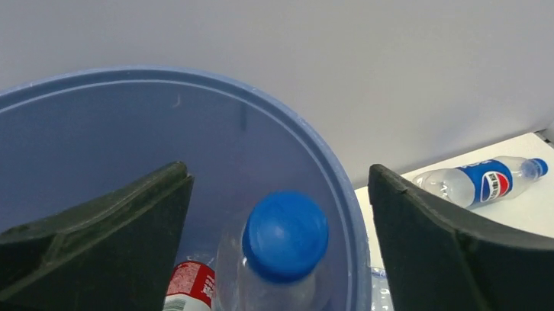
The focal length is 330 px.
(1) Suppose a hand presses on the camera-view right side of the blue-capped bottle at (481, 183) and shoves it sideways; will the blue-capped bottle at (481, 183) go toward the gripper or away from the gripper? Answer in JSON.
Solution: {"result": "toward the gripper"}
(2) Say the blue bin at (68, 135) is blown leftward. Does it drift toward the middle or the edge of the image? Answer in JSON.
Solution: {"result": "the edge"}
